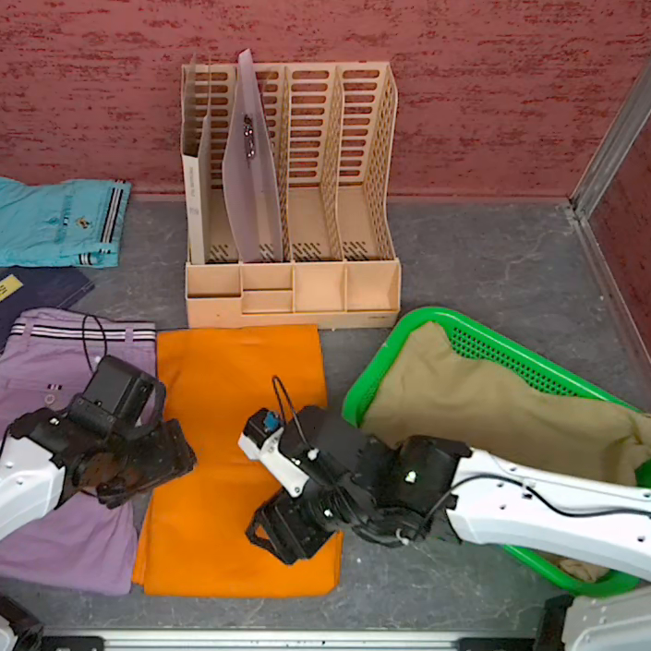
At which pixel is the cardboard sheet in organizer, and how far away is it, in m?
(195, 167), 0.864 m
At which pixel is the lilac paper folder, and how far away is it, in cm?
(253, 206), 120.1 cm
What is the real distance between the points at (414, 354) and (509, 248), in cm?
36.3
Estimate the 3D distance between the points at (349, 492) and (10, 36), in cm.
81.3
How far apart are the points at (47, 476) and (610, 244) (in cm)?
108.0
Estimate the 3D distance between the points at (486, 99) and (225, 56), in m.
0.44
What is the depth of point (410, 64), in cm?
104.4
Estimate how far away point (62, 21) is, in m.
0.99
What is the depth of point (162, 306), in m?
1.08
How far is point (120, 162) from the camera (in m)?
1.21
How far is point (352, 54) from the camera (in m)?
1.03
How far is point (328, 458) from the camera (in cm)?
60.1
